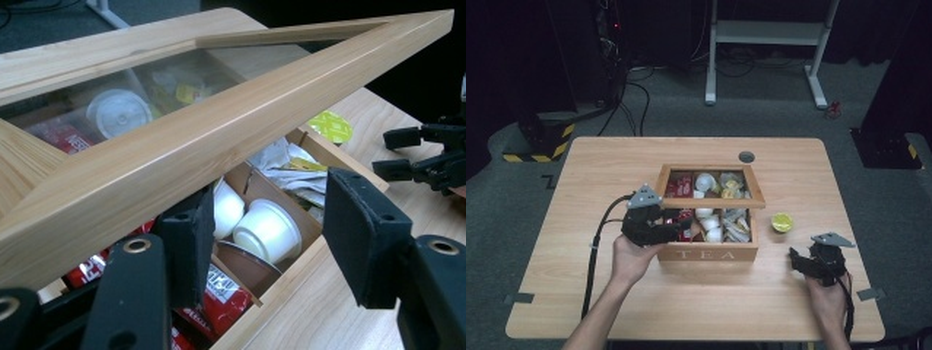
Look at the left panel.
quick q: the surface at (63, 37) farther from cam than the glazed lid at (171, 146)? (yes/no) Yes.
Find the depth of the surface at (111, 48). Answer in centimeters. About 43.3 centimeters.
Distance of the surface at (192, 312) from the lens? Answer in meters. About 0.175 meters.
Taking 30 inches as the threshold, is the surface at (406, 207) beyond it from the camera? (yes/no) No.
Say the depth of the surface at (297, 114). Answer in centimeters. About 11.7 centimeters.
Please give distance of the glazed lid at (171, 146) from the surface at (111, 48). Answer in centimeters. About 41.6 centimeters.
